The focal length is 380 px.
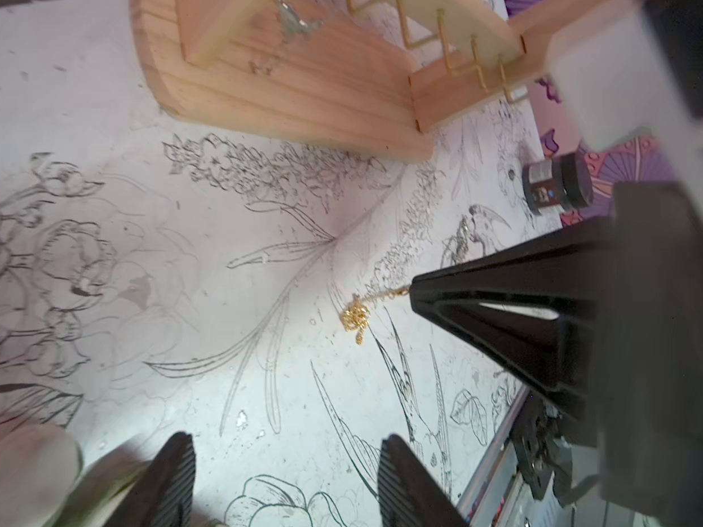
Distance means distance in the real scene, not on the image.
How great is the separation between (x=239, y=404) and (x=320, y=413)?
5.6 centimetres

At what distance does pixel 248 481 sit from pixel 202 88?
0.177 meters

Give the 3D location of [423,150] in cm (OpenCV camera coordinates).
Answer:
(5.6, -8.9, 32.5)

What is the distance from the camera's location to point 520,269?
0.573 feet

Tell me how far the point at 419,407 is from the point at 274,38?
0.838ft

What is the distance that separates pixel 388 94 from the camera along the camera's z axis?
29.5 centimetres

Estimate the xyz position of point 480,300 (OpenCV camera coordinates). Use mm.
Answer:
(54, 15, 180)

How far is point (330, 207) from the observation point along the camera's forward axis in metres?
0.246

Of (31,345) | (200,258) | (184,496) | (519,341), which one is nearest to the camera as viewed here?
(184,496)

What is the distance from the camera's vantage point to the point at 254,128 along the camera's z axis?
0.197 metres

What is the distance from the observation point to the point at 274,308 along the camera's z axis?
0.667ft

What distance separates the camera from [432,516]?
2.87 inches

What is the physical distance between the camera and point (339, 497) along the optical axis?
22.5 centimetres

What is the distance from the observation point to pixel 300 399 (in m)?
0.211

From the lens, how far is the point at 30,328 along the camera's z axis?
119 mm

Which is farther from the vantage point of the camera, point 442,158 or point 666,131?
point 442,158

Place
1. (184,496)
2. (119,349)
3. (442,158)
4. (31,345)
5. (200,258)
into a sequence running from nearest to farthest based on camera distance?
(184,496), (31,345), (119,349), (200,258), (442,158)

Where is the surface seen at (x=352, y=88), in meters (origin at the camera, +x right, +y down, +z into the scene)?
(-0.001, -0.113, 0.259)

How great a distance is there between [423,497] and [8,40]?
0.189 m

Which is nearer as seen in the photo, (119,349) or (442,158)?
(119,349)

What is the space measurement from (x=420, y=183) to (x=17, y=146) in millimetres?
284

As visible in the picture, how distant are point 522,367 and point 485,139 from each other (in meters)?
0.338

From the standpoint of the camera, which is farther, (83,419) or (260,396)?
(260,396)
